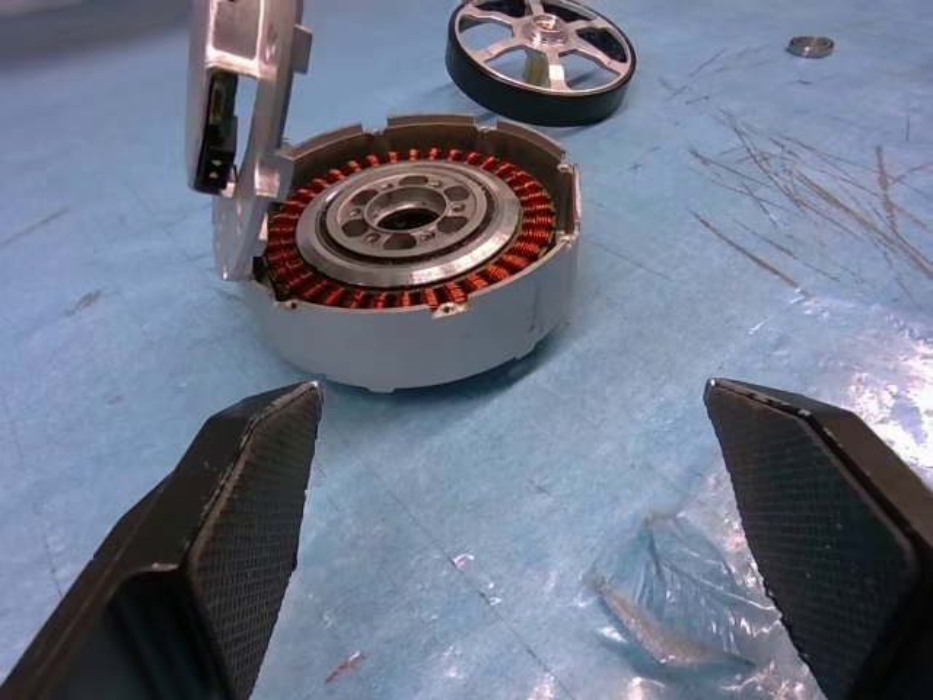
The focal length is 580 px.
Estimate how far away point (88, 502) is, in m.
0.134
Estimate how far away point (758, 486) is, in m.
0.086
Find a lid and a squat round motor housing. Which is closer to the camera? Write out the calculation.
Lid: pixel (254, 40), depth ≈ 10.3 cm
Squat round motor housing: pixel (400, 255), depth ≈ 14.4 cm
Compare the depths: 10.3 < 14.4
Answer: lid
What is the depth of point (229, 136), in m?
0.116
